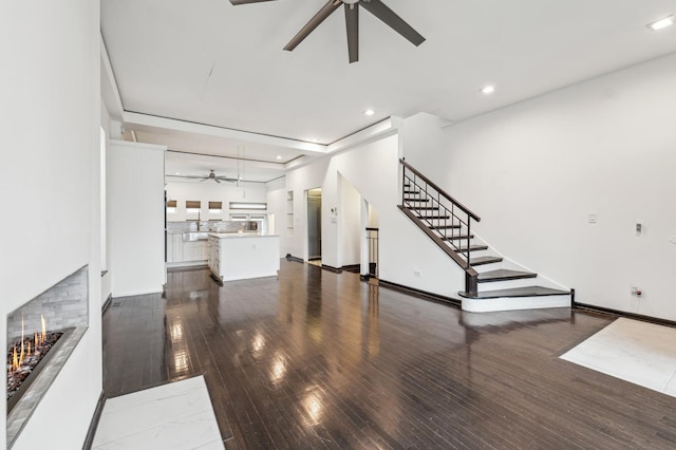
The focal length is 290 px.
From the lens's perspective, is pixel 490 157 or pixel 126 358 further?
pixel 490 157

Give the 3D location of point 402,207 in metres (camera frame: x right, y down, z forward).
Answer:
(1.23, -0.33, 5.52)

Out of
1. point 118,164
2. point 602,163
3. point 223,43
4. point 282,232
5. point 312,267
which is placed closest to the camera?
point 223,43

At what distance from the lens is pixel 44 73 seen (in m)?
1.13

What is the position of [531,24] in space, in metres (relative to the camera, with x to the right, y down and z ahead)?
(1.94, -2.00, 2.92)

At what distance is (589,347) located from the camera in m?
2.94

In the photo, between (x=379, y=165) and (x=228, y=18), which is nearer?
(x=228, y=18)

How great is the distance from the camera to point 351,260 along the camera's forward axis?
25.2ft

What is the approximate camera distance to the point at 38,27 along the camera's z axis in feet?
3.54

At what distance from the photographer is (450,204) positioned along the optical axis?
6000 millimetres

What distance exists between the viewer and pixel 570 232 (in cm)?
428

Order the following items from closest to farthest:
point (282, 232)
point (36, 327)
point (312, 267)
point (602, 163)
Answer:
point (36, 327)
point (602, 163)
point (312, 267)
point (282, 232)

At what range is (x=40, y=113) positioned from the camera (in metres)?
1.08

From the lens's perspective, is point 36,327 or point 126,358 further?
point 126,358

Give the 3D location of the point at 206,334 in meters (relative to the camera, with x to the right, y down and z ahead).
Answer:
(-1.49, 1.24, 3.30)

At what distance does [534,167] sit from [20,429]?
5786mm

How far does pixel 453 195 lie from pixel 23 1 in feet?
19.8

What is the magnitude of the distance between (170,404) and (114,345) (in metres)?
1.48

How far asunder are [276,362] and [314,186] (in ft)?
20.0

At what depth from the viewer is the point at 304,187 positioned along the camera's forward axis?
28.5 feet

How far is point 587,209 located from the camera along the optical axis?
13.5 feet

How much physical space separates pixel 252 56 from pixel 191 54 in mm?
704

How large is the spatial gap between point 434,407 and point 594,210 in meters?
3.84
